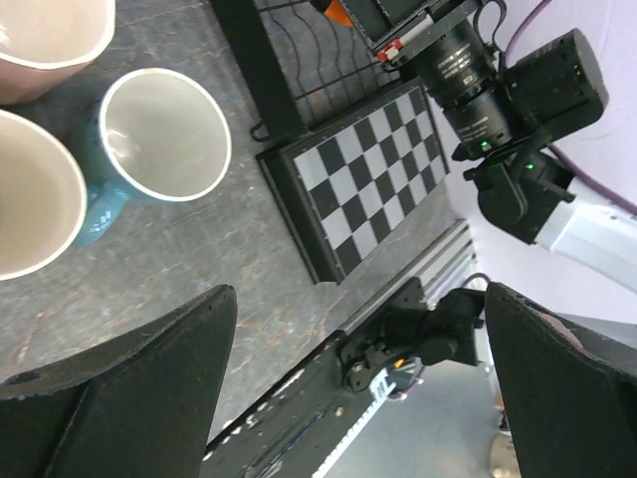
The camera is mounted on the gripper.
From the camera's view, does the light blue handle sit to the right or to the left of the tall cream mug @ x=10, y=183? right
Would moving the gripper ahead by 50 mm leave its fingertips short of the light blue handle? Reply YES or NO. YES
